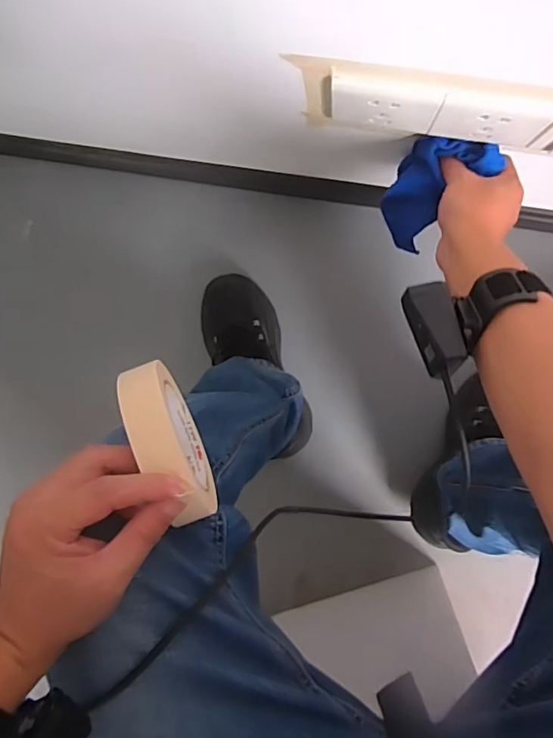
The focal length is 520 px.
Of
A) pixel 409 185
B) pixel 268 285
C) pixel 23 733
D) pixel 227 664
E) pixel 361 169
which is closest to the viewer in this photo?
pixel 23 733

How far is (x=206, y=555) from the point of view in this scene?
0.384 meters

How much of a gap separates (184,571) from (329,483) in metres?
0.505

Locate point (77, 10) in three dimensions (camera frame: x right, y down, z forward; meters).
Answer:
(-0.286, -0.519, 0.758)

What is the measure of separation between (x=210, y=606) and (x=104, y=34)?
31.88 inches

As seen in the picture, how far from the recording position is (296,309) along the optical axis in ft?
2.704

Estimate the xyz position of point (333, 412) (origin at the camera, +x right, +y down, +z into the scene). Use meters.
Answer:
(0.092, 0.069, 0.832)

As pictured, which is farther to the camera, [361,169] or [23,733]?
[361,169]

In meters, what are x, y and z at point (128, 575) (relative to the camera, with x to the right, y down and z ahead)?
(-0.081, 0.113, 0.291)

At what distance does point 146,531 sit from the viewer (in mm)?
292

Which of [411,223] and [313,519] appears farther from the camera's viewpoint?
[313,519]

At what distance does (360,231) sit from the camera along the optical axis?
78.0 cm

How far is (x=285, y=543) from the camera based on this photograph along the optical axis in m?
0.857

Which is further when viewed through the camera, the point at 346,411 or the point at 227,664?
the point at 346,411

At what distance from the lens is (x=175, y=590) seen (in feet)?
1.128

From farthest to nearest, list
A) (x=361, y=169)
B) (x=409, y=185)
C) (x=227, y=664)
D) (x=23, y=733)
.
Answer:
(x=361, y=169) → (x=409, y=185) → (x=227, y=664) → (x=23, y=733)

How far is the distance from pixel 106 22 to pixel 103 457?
740 millimetres

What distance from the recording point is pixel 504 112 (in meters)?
0.393

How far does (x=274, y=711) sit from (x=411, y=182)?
45.2 cm

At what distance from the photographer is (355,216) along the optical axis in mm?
773

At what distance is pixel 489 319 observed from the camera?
36.2 cm

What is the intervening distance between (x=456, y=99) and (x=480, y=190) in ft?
0.247

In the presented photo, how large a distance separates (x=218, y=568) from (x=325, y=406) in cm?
47.2
